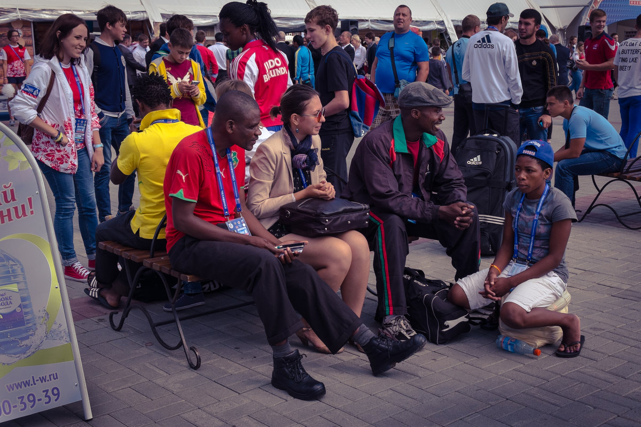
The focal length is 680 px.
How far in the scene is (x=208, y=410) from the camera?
3.24 meters

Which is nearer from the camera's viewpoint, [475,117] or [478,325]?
[478,325]

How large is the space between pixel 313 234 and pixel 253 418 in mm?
1181

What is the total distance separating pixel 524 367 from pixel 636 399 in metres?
0.60

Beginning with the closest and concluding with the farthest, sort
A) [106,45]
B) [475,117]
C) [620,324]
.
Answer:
[620,324] < [106,45] < [475,117]

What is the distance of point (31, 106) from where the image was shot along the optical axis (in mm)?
4926

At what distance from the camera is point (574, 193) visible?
22.5 feet

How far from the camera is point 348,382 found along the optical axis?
11.7ft

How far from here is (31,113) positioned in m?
4.88

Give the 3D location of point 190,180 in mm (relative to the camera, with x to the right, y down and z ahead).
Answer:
(-703, -177, 3662)

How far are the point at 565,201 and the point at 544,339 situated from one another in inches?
32.3

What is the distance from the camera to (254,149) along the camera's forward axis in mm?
5414

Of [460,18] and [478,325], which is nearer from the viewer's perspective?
[478,325]

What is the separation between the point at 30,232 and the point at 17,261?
0.45 ft

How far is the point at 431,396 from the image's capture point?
3381 mm

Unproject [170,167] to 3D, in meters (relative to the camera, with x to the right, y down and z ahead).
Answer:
(-0.84, -0.26, 3.77)

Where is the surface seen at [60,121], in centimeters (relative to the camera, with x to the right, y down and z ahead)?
(-196, -69, 509)

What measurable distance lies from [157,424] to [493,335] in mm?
2177

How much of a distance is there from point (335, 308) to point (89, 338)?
1646 mm

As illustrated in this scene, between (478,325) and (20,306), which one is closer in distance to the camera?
(20,306)

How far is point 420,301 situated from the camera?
165 inches

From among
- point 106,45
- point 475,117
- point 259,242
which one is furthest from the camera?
point 475,117

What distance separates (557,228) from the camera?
3932 millimetres
